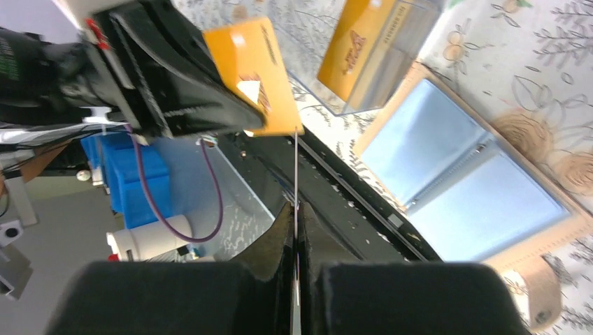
Need depth of pixel (31, 65) from the camera. Give it in m. Leave out the unit.
Answer: 0.218
Is pixel (55, 204) out past 4 m from the camera?
Answer: no
what depth is pixel (317, 228) at
Give it in m. Leave out the unit.
Answer: 0.106
Tell me the depth offset from pixel (563, 109) to pixel (431, 185). Give it in m. Leave out the unit.
Answer: 0.067
How far would I have to move to get from pixel (431, 185) to pixel (317, 228) in a straight line? Give it in m. Leave out the unit.
Answer: 0.178
How far is pixel (367, 167) away from pixel (563, 109)? Give it in m. Leave out the unit.
Answer: 0.151
Next: pixel (429, 39) or pixel (367, 167), which is closer to the camera?
Answer: pixel (429, 39)
Determine the distance from pixel (55, 204) to pixel (31, 65). Give it in m. Leave out the unit.
Answer: 2.466
